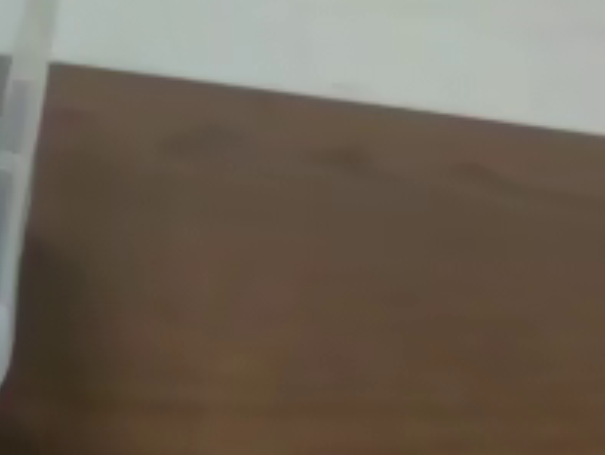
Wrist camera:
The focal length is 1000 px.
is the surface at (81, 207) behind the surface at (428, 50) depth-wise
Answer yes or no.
no

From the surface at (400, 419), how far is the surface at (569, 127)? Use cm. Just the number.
32.5

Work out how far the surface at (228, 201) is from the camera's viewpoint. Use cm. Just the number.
49.6

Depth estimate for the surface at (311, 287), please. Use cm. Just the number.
44.5

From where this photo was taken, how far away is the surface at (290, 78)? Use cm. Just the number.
61.7

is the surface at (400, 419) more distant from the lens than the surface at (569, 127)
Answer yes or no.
no

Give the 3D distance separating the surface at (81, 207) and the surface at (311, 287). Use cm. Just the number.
11.6

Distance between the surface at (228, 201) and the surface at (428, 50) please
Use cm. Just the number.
18.8

